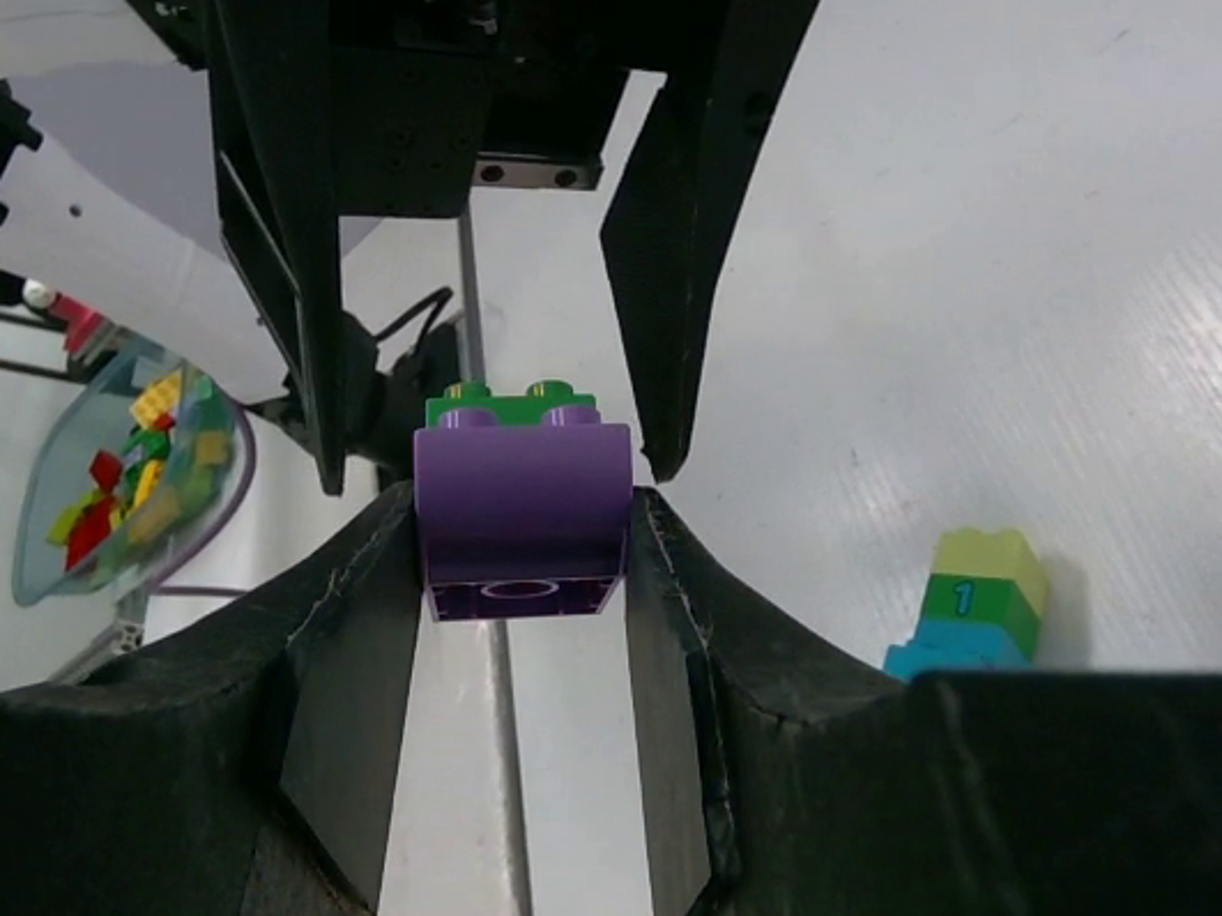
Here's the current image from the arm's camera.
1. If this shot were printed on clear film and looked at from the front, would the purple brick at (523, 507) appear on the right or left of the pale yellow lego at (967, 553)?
Left.
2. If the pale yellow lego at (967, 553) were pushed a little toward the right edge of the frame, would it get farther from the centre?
Yes.
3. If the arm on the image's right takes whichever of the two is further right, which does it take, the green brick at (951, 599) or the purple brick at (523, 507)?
The green brick.
